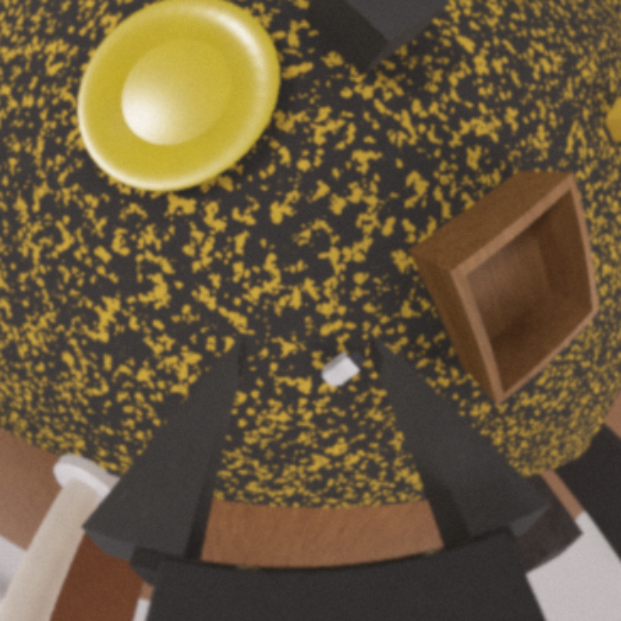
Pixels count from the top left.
What vertical correction in the tool frame aligns the tool tip with the bin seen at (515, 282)? up: 0.009m
Forward distance along the gripper's axis, fingertips to the plate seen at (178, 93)? 0.068m
What translation of the gripper, in its own frame, lands the fingertips on the block seen at (372, 5)? right: 0.034m, then up: 0.181m, then forward: 0.018m
For alignment with the plate, what lateral step should the arm take? left: 0.084m
